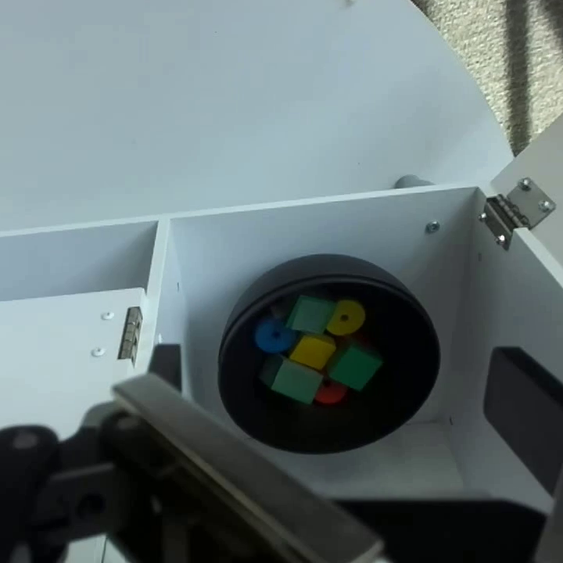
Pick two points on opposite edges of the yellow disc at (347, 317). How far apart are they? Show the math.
True size ≈ 2.7 cm
Opposite edges: (339, 336), (355, 301)
Size in the image = √((355 − 339)² + (336 − 301)²) = 38 px
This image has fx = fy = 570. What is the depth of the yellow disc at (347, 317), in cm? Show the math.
Distance = focal length × true size / size in the image = 570 × 2.7 / 38 = 40.5 cm
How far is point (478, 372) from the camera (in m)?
0.416
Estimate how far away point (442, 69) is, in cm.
43.7
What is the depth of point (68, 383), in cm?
29.7
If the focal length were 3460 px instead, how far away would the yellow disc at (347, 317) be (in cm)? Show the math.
Distance = focal length × true size / size in the image = 3460 × 2.7 / 38 = 245.8 cm
